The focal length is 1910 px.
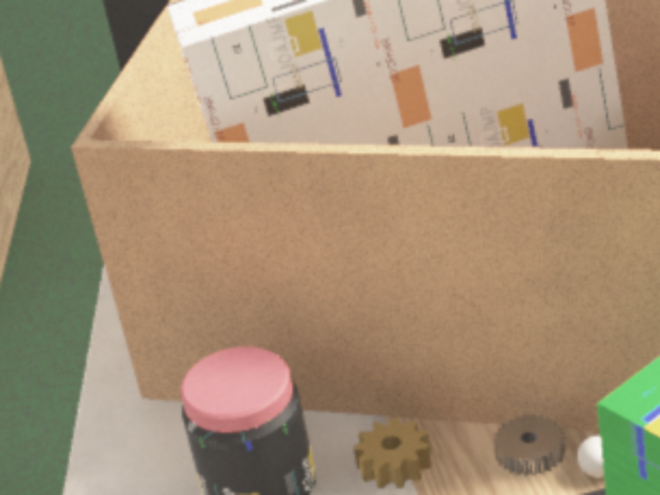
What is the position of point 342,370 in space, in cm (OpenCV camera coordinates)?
(0.9, 8.5, 131.2)

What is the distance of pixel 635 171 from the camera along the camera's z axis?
114.8 centimetres

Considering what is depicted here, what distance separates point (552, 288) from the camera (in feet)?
3.998

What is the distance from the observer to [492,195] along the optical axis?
118.8 cm

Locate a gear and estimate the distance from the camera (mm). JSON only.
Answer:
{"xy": [529, 446], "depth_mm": 1260}

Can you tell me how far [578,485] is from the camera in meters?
1.242

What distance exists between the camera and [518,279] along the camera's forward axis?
1.222 m

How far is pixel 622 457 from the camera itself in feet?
3.475

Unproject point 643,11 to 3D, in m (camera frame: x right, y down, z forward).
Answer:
(0.231, -0.174, 1.414)

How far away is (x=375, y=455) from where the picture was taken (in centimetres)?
126.8

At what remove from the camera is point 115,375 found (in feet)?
4.641
